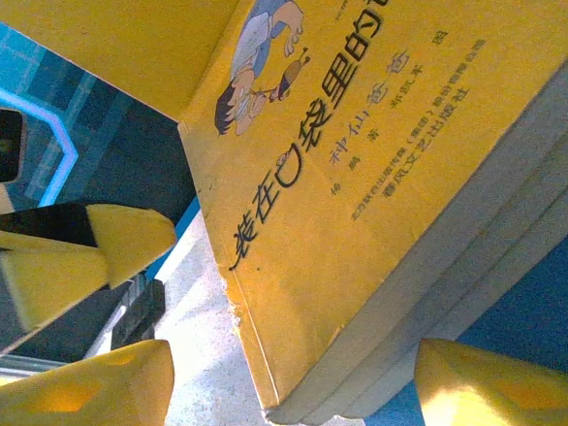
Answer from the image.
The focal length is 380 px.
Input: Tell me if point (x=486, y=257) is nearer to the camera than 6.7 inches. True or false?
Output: True.
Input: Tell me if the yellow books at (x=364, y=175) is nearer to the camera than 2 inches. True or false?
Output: False.
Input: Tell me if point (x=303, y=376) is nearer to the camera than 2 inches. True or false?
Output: False.
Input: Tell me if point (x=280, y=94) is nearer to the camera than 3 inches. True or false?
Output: False.
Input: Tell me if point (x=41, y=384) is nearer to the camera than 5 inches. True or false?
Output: True.
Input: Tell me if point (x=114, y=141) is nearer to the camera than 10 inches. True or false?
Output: False.
